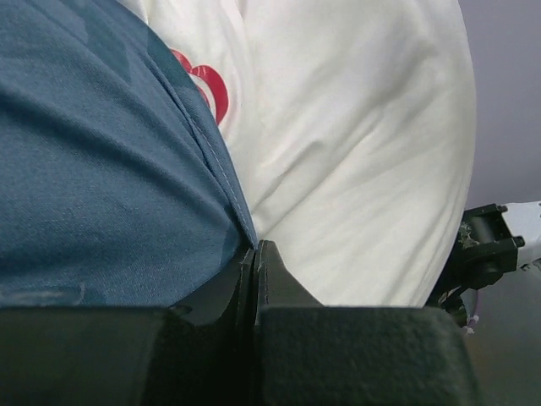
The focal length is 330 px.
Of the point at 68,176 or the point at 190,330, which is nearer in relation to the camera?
the point at 190,330

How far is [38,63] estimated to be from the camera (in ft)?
0.328

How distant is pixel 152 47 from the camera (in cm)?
12.7

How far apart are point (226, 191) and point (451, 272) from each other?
0.400 m

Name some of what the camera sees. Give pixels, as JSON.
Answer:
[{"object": "pillow", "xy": [355, 145]}]

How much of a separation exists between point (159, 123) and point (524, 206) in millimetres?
440

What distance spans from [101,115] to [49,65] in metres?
0.020

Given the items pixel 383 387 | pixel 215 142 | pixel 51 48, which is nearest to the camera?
pixel 383 387

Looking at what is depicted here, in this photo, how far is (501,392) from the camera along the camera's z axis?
0.455 metres

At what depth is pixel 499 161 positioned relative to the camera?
25.21 inches

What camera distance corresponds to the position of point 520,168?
2.066ft

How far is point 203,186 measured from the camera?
12.7cm

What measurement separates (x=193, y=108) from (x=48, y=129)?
51mm

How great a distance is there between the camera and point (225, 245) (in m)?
0.133

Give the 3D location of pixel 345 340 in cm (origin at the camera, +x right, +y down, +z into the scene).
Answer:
(0.7, 1.3, 3.1)

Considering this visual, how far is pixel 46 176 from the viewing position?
0.097 m

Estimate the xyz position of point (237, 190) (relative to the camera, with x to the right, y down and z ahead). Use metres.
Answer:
(-0.015, -0.007, 0.134)

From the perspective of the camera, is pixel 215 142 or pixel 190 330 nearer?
pixel 190 330
